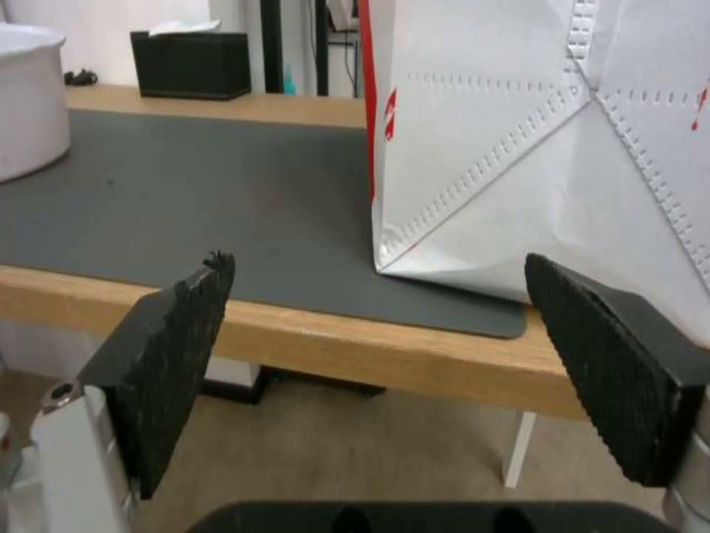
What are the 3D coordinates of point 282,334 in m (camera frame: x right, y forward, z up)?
(-0.050, 0.249, -0.037)

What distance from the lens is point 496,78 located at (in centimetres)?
21.3

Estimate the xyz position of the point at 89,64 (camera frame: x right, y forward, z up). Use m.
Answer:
(-0.671, 0.906, 0.377)

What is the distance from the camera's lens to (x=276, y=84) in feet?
3.303

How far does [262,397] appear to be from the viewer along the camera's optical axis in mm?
1256

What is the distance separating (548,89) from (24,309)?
0.395 meters

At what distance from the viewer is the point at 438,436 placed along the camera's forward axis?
3.788ft

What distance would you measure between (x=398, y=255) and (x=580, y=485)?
1122 mm

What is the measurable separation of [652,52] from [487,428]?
1.143 metres

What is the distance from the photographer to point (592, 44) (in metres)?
0.191

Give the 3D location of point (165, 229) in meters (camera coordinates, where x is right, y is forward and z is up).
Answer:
(-0.175, 0.330, 0.024)

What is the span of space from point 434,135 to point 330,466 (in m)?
0.997

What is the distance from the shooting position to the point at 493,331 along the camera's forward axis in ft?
0.792

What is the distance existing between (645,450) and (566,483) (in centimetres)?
121.6

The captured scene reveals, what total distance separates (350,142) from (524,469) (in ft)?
3.180

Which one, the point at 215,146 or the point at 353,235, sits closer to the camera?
the point at 353,235

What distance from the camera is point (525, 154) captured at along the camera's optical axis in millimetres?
218

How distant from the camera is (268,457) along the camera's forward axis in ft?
3.610

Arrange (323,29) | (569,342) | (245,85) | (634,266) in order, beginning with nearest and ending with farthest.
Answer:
(569,342), (634,266), (245,85), (323,29)

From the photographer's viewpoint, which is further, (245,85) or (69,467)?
(245,85)

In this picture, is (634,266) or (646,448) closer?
(646,448)

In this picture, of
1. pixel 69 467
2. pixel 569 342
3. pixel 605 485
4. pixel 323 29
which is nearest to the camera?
pixel 69 467

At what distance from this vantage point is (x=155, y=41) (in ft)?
2.383
